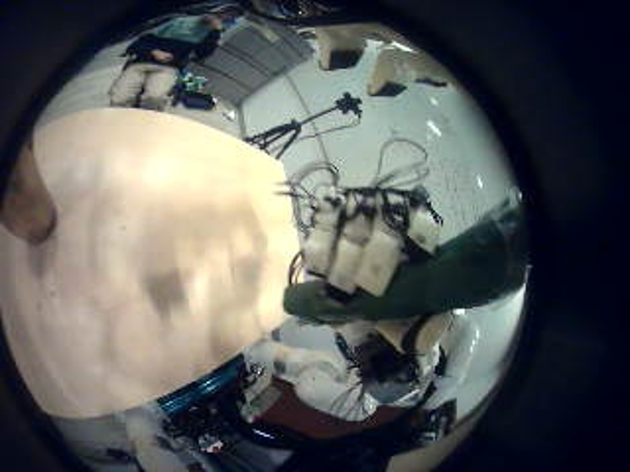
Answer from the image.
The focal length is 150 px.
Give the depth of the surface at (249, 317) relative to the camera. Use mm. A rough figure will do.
I'd estimate 459 millimeters.

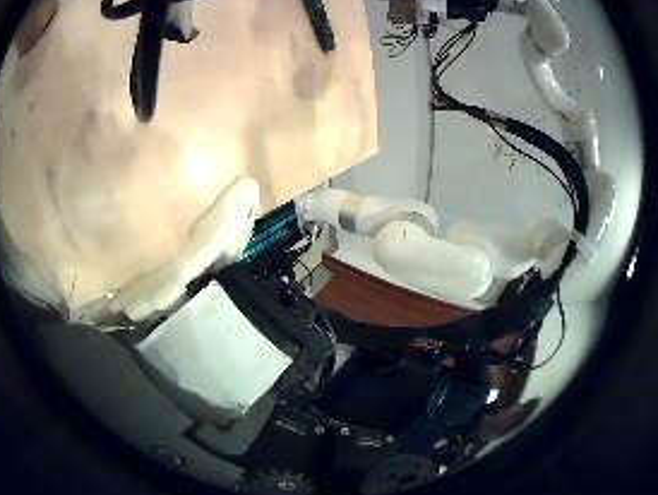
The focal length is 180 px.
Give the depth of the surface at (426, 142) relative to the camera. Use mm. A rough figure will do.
I'd estimate 899 millimeters.

